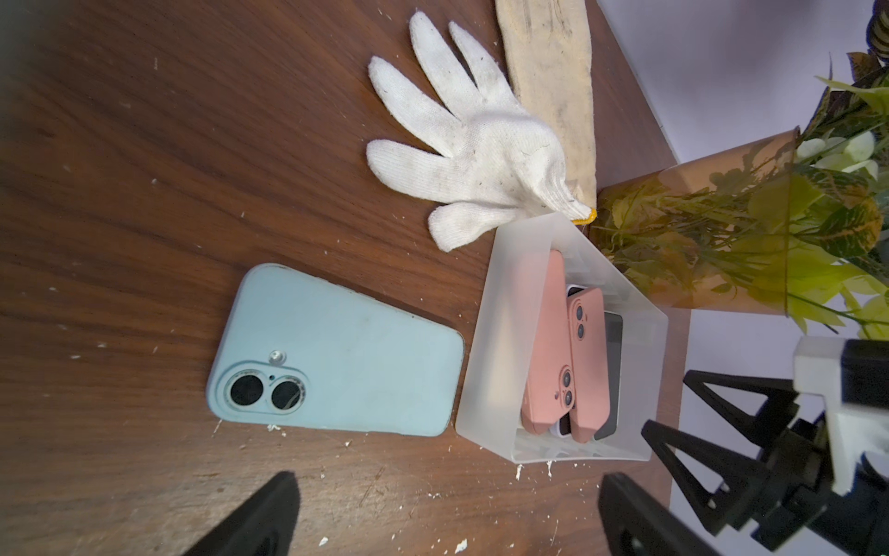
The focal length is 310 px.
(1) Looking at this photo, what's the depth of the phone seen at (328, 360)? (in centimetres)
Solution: 18.0 centimetres
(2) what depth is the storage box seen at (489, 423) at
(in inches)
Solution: 9.0 inches
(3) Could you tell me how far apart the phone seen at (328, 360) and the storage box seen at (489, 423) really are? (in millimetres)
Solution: 123 millimetres
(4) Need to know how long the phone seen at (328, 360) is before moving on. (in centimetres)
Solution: 15.5 centimetres
